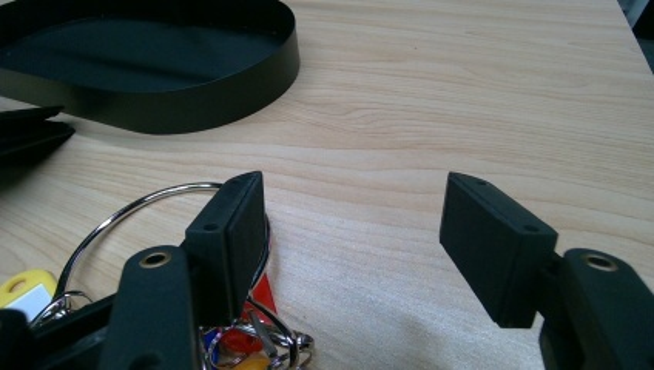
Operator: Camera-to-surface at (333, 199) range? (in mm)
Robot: The surface at (333, 199) sits about 165 mm away.
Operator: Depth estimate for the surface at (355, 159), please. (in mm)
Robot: Close to 183 mm.
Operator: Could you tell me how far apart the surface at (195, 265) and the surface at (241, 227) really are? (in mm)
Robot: roughly 13 mm
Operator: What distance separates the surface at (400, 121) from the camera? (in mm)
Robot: The depth is 204 mm.
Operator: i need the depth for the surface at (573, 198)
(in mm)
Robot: The surface at (573, 198) sits about 157 mm away.
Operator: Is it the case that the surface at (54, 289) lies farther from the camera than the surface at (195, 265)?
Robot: yes
